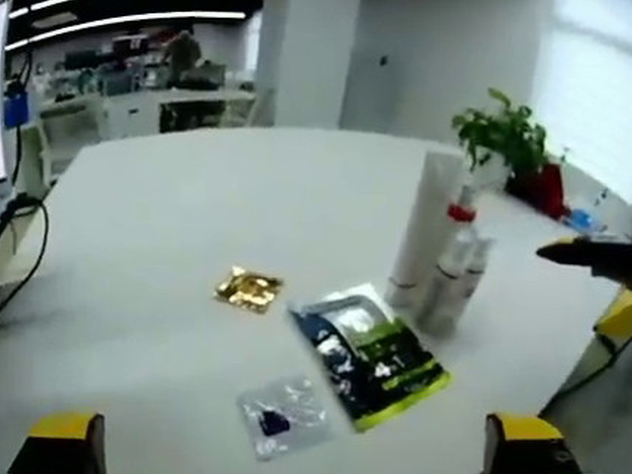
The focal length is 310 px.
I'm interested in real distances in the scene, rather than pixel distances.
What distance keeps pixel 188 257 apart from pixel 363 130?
11.962 ft

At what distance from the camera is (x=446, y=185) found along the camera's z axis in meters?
0.301

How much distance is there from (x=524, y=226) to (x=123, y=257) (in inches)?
36.55

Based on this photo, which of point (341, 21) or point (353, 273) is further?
point (341, 21)

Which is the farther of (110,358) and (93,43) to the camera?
(93,43)

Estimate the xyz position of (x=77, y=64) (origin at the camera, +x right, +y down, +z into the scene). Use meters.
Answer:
(-3.609, -2.909, 3.283)

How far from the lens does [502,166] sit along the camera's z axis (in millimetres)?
945

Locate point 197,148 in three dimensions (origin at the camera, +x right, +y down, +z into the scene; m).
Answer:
(-0.341, -0.268, 0.848)

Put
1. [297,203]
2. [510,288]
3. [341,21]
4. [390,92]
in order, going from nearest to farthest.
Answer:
[510,288] → [297,203] → [341,21] → [390,92]

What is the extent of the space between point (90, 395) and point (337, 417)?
0.223 metres

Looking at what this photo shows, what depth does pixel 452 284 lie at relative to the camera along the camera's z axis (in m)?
0.297

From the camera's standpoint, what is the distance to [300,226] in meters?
0.509

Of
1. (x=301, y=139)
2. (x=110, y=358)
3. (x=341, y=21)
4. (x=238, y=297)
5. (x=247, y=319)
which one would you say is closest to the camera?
(x=110, y=358)

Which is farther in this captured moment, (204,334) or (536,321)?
(536,321)

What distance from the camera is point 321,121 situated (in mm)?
3095

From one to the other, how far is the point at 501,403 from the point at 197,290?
36.6 cm

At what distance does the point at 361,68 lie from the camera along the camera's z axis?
3510 millimetres

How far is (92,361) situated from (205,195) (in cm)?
39.3

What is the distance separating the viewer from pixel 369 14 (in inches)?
124.66

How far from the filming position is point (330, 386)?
0.850 ft

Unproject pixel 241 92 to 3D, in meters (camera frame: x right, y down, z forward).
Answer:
(-0.621, -1.279, 2.477)

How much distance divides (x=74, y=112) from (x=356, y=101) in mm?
3177

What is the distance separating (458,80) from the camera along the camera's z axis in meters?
2.468
